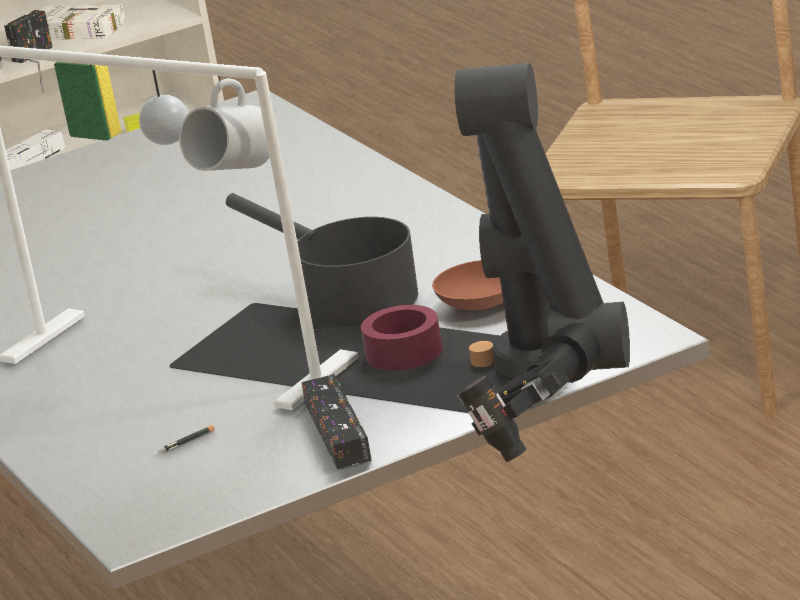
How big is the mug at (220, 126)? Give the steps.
Actual size: about 11.2 cm
Edges: (179, 134), (262, 119)
Size in the image = sqrt((262 - 179)^2 + (134 - 119)^2) = 84 px
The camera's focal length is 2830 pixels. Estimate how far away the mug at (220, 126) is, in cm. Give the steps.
Depth = focal length * actual size / size in the image = 2830 * 11.2 / 84 = 377.3 cm
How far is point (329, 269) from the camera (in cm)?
397.5
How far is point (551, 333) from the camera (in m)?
3.60
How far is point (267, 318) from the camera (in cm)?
407.7
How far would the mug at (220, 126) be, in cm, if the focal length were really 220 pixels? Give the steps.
Depth = focal length * actual size / size in the image = 220 * 11.2 / 84 = 29.3 cm
